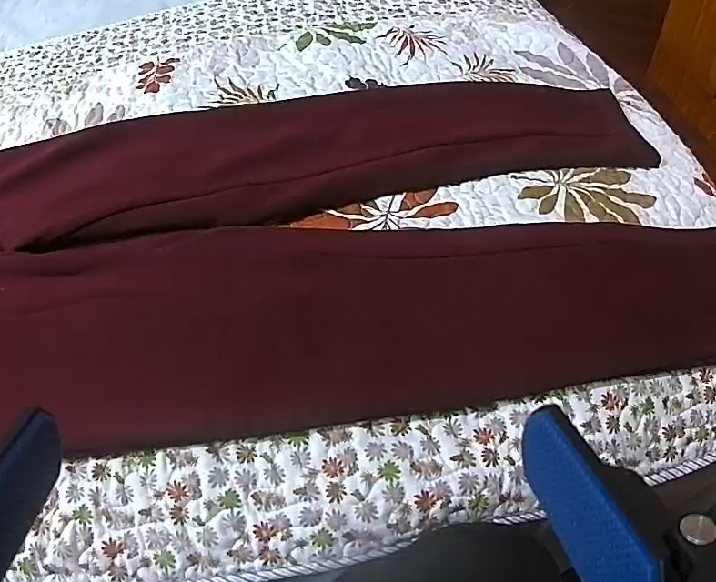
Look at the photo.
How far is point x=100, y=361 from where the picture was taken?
Roughly 35.8cm.

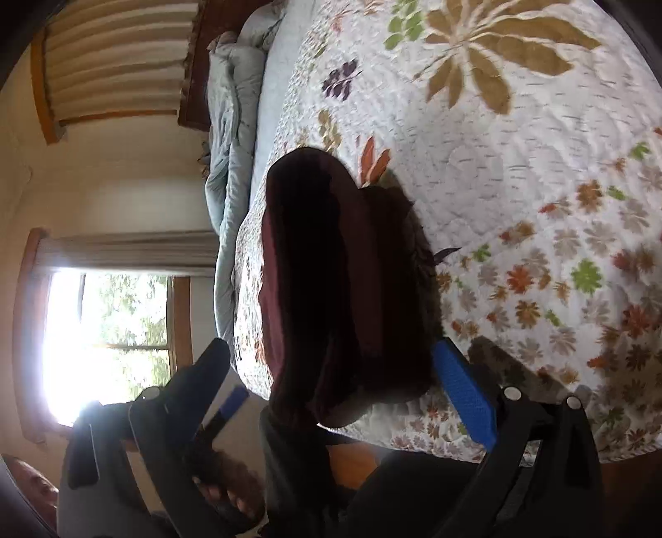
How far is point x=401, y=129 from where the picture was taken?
Roughly 16.4cm.

